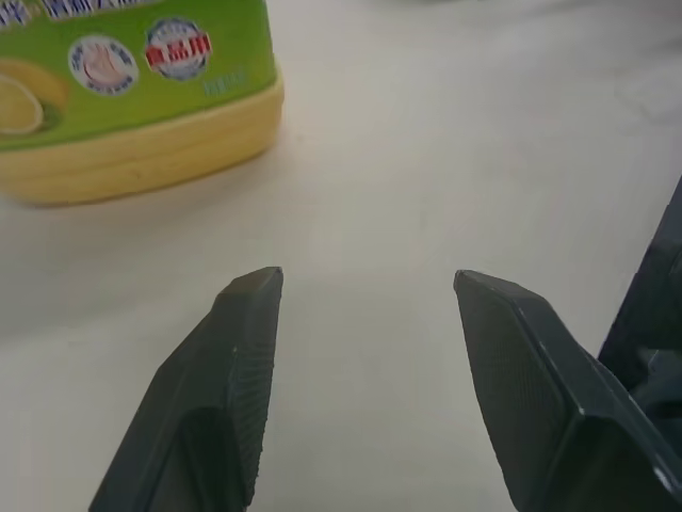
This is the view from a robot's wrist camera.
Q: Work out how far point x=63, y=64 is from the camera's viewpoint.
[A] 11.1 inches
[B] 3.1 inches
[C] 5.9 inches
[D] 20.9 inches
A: [C] 5.9 inches
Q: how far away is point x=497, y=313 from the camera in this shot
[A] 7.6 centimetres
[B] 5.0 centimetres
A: [A] 7.6 centimetres
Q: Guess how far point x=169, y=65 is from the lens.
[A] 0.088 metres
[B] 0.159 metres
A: [B] 0.159 metres
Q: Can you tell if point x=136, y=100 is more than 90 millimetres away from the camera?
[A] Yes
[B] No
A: [A] Yes
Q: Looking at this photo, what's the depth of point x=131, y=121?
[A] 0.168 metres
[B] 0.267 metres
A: [A] 0.168 metres
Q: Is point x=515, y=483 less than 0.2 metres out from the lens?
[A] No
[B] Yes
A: [B] Yes
